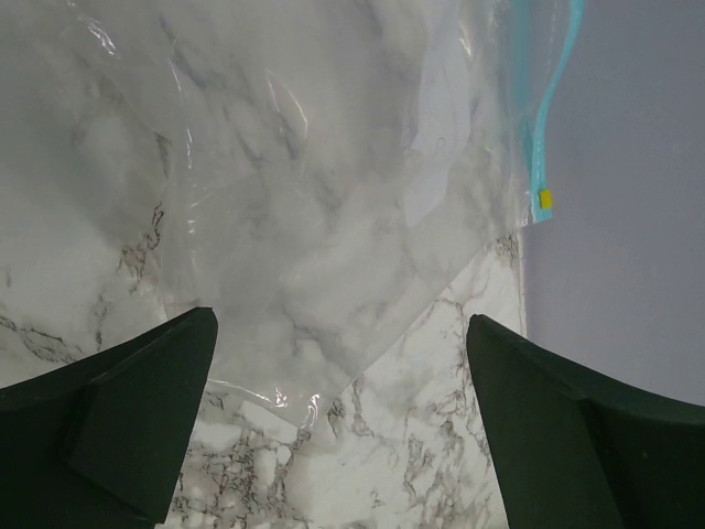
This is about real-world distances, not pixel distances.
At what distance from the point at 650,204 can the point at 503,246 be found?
11.3 centimetres

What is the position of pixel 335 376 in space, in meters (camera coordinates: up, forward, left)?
(-0.073, 0.297, 0.014)

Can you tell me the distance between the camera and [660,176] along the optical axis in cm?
28.1

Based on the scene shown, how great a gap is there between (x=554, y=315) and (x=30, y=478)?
0.439m

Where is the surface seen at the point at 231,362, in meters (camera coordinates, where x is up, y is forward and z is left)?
(-0.051, 0.240, 0.069)

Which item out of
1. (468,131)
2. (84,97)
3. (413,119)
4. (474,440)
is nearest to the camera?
(84,97)

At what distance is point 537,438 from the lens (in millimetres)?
89

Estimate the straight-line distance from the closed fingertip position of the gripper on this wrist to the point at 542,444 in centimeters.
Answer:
7.8

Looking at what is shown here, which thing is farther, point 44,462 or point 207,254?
point 207,254

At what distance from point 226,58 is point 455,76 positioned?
0.153m

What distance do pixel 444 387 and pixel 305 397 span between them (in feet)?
0.518

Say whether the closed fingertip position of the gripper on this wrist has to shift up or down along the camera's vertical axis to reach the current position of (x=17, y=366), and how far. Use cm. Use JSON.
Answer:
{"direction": "down", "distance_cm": 2.1}

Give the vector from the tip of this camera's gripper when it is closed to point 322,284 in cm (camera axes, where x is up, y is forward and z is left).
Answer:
(1.0, 11.3, 1.4)

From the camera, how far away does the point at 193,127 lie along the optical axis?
0.614 feet

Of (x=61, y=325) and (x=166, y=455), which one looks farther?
(x=61, y=325)

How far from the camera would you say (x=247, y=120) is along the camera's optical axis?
7.92 inches

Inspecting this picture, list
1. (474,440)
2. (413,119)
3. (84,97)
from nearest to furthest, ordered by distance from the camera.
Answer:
(84,97) < (413,119) < (474,440)

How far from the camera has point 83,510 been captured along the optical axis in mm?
80

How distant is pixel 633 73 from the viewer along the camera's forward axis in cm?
26.0

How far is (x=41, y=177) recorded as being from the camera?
0.160 metres

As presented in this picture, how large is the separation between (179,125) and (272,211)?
61 millimetres

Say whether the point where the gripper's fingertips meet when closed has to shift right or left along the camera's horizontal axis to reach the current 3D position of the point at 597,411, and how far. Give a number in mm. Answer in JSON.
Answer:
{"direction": "right", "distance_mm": 47}

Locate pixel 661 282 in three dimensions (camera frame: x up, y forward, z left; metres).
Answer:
(-0.010, 0.323, -0.231)

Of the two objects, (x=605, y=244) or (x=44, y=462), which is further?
(x=605, y=244)

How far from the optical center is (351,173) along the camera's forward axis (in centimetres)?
24.9

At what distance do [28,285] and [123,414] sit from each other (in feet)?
0.374

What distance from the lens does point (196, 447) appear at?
9.61 inches
